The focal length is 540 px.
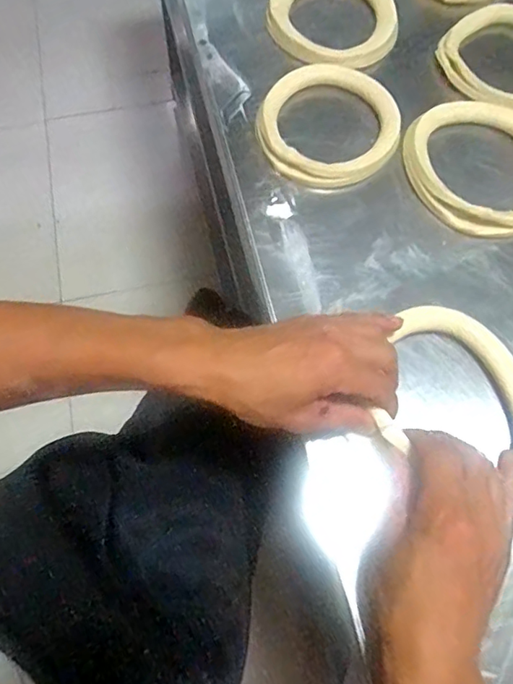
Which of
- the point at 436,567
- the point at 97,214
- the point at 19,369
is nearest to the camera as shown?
the point at 436,567

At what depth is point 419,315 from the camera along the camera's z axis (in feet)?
1.405

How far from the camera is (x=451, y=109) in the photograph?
51.9cm

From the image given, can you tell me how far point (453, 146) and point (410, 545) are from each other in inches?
14.73

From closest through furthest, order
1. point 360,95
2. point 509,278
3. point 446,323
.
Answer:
1. point 446,323
2. point 509,278
3. point 360,95

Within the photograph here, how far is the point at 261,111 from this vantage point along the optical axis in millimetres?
507

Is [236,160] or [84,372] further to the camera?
[236,160]

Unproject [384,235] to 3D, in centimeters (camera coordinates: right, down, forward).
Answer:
(11.2, -9.4, 47.5)

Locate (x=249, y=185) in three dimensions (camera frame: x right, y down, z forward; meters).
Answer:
(-0.006, -0.144, 0.487)

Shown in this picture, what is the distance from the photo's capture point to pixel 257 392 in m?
0.351

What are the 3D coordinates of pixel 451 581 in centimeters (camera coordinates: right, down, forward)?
(10.8, 13.3, 31.5)

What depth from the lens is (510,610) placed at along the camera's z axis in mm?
376

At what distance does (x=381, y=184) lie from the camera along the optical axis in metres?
0.493

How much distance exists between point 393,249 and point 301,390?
19.0cm

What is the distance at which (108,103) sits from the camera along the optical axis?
1.493 metres

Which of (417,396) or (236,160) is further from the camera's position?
(236,160)

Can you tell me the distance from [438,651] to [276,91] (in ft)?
1.541

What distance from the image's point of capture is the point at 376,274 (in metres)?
0.459

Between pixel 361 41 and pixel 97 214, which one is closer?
pixel 361 41

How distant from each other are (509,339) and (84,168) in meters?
1.248

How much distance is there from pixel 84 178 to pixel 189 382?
3.938ft

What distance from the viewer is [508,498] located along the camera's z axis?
0.362m

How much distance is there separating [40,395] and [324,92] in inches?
15.44
